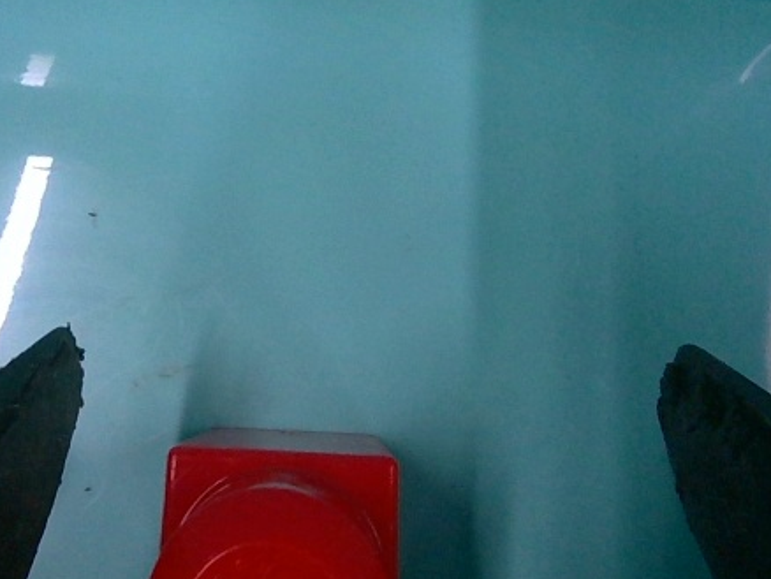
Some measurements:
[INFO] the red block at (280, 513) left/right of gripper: Left
